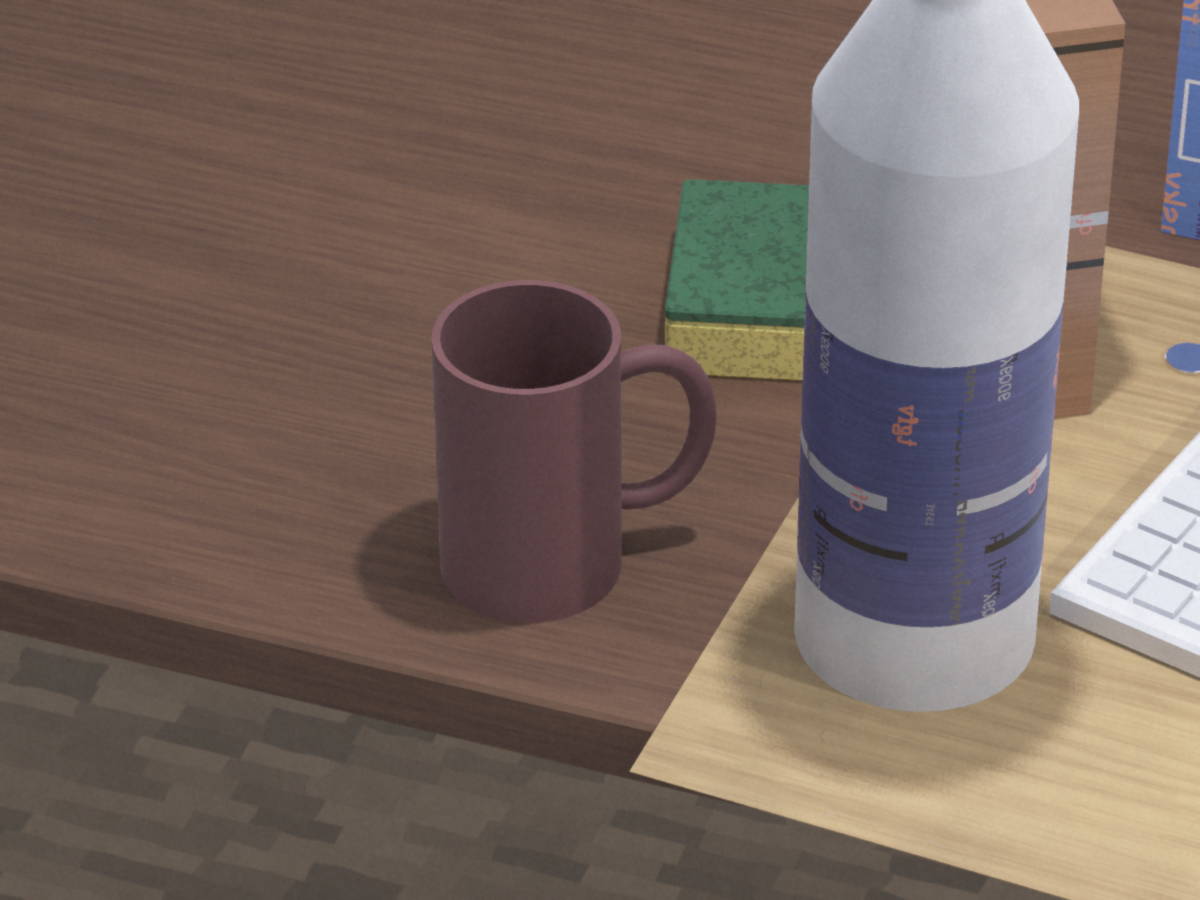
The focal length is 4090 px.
Q1. What's the camera depth reading for the sponge seen at x=740, y=278?
A1. approximately 1.61 m

Q2. Depth estimate for the mug seen at x=543, y=446, please.
A2. approximately 1.45 m

Q3. What's the z-distance of the spot at x=259, y=544 from the camera?
A3. approximately 1.54 m

Q4. What distance separates the spot at x=968, y=661 from the camera?
A4. approximately 1.45 m

Q5. From where this photo was taken, how far away is the spot at x=973, y=619?
A5. approximately 1.44 m

Q6. How far off is the spot at x=265, y=536 from whoever took this picture?
A6. approximately 1.54 m

Q7. The spot at x=318, y=892 or the spot at x=180, y=523: which one is farther away from the camera?
A7. the spot at x=318, y=892

Q8. camera to the spot at x=561, y=559 distance pls
A8. approximately 1.48 m

